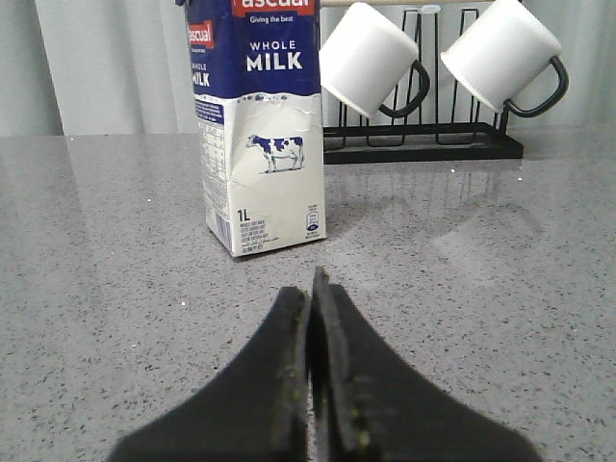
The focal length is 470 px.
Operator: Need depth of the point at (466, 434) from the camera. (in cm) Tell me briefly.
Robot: The z-distance from the camera to the point at (466, 434) is 6.0 cm.
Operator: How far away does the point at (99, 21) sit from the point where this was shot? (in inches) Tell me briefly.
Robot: The distance between the lens and the point at (99, 21) is 25.9 in.
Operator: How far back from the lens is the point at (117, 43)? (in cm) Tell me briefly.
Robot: Along the camera's viewing axis, the point at (117, 43) is 67.0 cm out.
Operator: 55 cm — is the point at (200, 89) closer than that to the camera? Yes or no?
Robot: Yes.
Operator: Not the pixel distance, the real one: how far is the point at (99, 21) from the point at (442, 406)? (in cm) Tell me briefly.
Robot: The point at (99, 21) and the point at (442, 406) sit about 72.6 cm from each other.
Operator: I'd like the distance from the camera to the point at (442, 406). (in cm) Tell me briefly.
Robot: In this image, the depth of the point at (442, 406) is roughly 6.7 cm.
